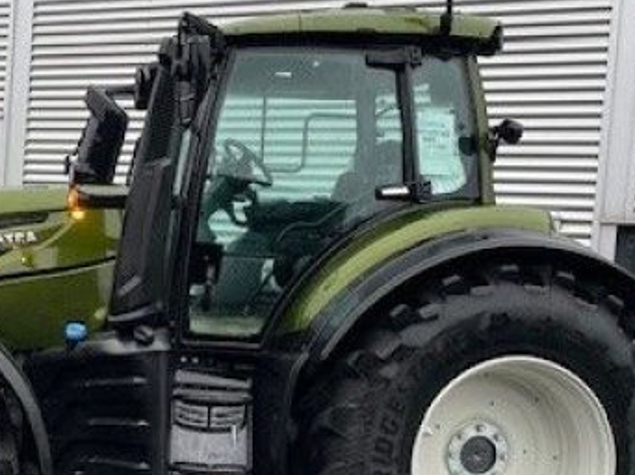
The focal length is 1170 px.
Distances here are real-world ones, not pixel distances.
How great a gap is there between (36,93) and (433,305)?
22.2 ft

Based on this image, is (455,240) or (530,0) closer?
(455,240)

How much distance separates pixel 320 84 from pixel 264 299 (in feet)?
2.81

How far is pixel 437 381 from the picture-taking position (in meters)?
4.27

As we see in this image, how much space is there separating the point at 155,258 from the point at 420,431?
1.16 m

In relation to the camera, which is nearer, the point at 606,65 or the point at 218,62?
the point at 218,62

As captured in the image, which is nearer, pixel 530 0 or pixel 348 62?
pixel 348 62

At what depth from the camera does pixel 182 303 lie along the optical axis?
4365 mm

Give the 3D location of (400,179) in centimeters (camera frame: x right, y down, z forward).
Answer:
(31, -22, 464)

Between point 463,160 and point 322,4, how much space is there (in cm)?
480

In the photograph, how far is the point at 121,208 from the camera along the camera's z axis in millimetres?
4501

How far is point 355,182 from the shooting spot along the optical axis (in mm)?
4613

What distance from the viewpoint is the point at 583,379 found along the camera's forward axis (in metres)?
4.44

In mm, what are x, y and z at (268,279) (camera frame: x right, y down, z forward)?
(-191, 161, 4515)

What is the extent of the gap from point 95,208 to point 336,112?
3.29 feet

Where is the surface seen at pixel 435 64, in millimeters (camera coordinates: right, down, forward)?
(450, -674, 4734)

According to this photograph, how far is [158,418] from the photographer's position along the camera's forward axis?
4197 millimetres

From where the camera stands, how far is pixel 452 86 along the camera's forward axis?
15.6ft

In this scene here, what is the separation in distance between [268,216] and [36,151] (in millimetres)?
6160

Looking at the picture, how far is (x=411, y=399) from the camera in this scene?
4222 millimetres

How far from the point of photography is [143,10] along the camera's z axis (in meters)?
9.82
